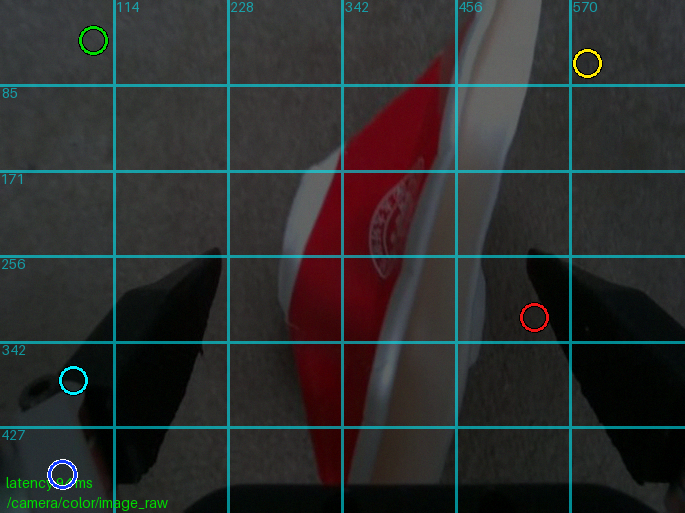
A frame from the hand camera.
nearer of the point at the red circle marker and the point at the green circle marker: the point at the red circle marker
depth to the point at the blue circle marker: 0.06 m
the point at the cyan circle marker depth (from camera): 0.07 m
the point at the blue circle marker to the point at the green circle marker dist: 0.22 m
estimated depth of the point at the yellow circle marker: 0.20 m
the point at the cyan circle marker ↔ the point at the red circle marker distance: 0.17 m
